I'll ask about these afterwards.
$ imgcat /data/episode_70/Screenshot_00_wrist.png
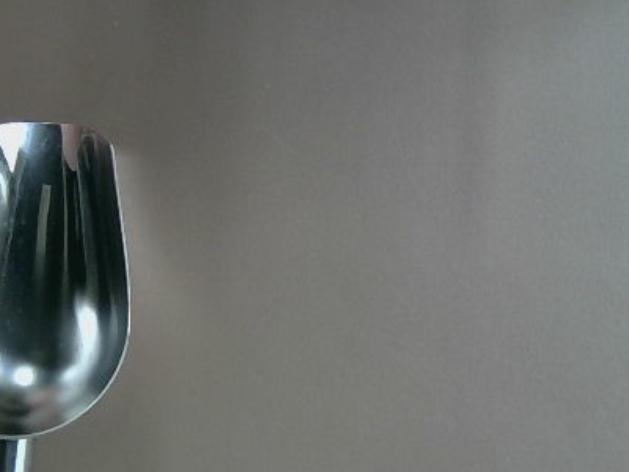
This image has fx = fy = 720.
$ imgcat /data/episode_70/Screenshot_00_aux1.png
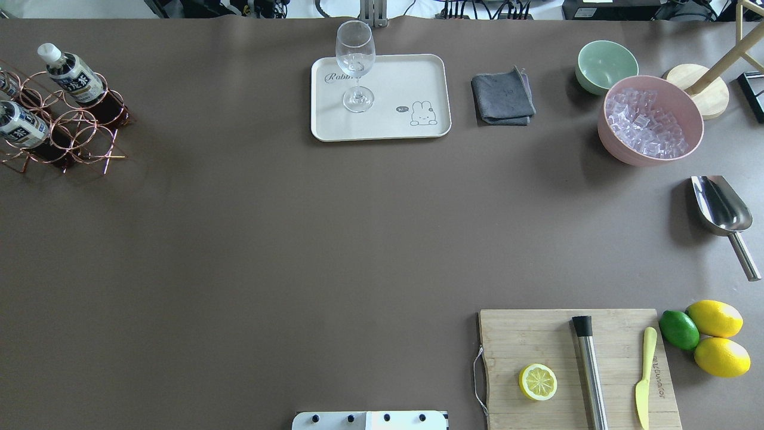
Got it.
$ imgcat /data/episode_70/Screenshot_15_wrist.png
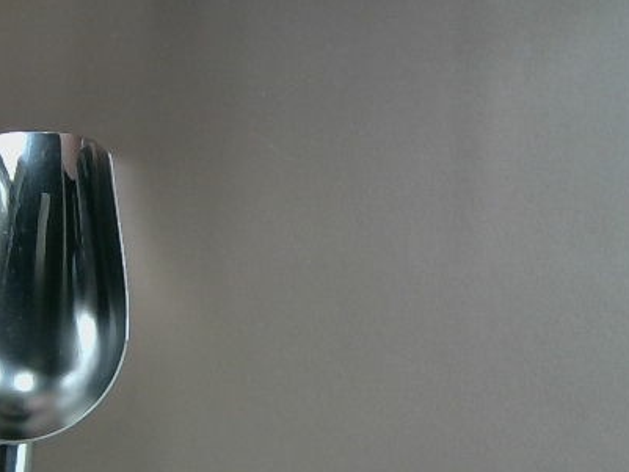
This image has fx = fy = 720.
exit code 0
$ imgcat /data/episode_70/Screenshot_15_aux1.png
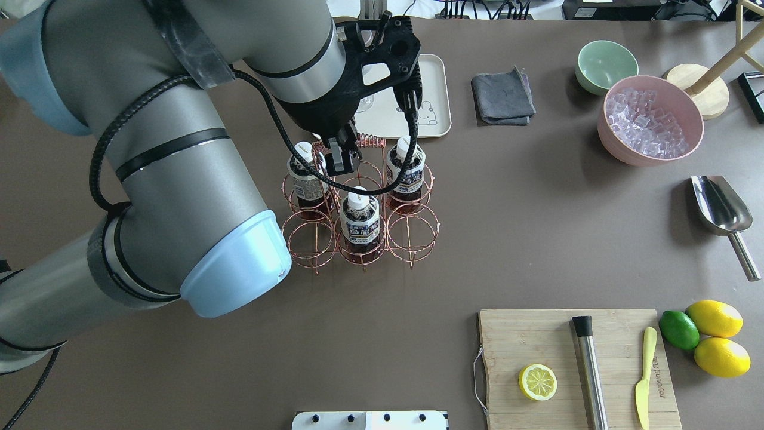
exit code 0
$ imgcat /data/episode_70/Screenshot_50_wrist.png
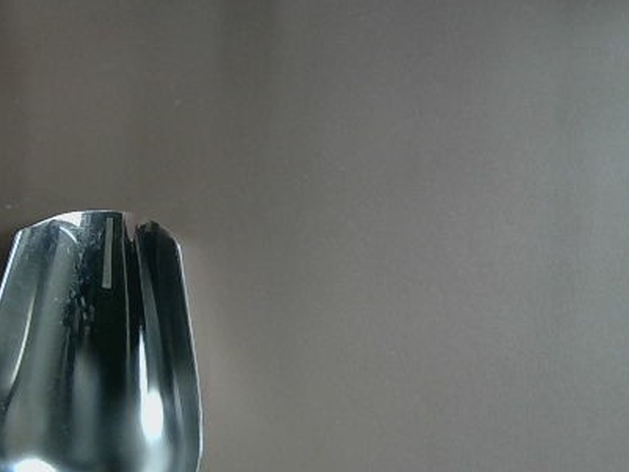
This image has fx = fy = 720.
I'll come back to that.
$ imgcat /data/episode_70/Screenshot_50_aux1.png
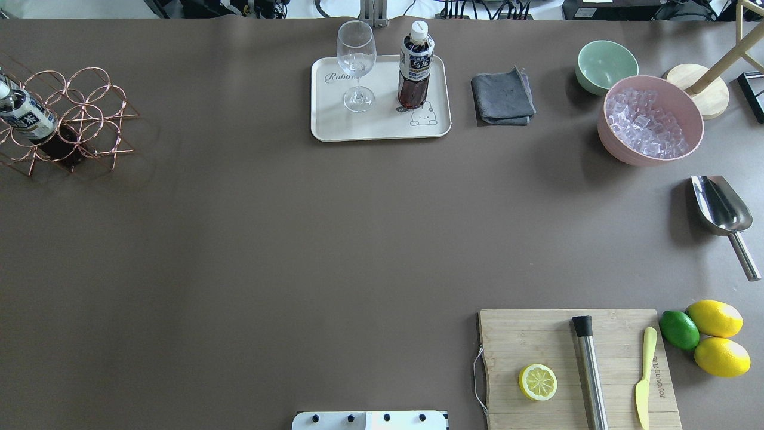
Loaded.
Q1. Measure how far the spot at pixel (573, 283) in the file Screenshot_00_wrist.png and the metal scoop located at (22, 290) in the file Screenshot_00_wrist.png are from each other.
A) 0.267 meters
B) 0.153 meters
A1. A

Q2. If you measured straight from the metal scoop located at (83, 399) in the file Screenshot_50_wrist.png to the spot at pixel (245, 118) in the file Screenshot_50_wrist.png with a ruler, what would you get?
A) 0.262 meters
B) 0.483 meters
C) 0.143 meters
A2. C

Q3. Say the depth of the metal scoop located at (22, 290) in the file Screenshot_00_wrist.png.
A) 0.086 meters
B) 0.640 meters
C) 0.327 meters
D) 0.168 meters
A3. C

